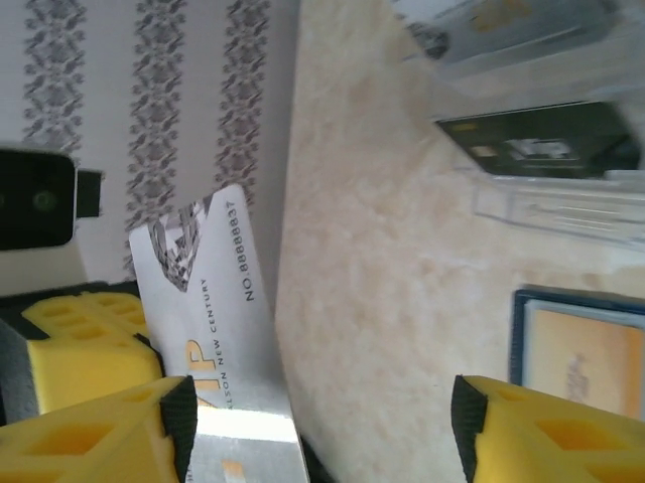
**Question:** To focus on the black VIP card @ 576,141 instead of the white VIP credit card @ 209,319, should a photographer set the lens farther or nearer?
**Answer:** Farther.

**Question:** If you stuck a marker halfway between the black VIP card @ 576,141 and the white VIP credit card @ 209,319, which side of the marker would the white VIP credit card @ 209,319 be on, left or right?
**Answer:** Left.

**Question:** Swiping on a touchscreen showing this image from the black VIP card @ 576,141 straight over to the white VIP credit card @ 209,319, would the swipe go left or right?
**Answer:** Left.

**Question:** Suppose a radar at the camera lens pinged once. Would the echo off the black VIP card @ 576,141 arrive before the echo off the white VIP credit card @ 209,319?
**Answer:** No.

